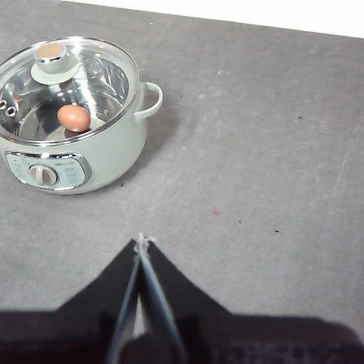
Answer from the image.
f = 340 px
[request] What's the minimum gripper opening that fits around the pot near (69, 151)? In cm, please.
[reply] About 23.3 centimeters
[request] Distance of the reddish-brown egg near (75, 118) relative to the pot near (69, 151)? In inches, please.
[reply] About 3.3 inches
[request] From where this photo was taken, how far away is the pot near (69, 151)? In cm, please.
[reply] About 45.6 centimeters
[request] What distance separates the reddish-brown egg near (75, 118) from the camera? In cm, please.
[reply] About 52.0 centimeters
